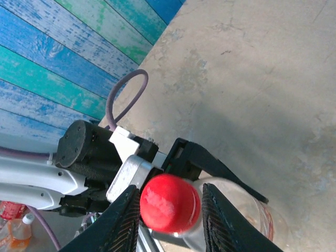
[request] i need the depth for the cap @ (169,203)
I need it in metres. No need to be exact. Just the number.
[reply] 0.11
